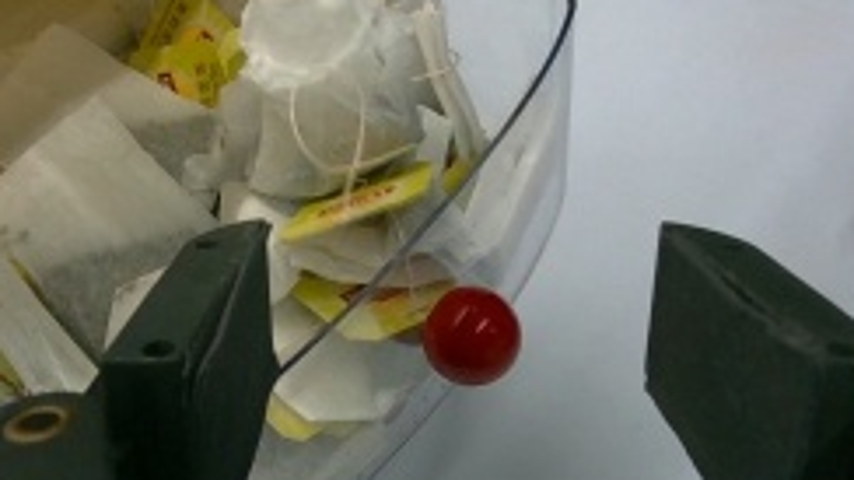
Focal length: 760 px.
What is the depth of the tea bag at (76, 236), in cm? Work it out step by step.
True span ≈ 3.5 cm
Edges: (35, 278), (151, 161)
Span in pixels = √((151 − 35)² + (278 − 161)²) = 165 px
Distance = focal length × true span / span in pixels = 760 × 3.5 / 165 = 16.1 cm
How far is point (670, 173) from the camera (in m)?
0.316
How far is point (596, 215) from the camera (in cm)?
31.1
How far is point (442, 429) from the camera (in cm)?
26.5
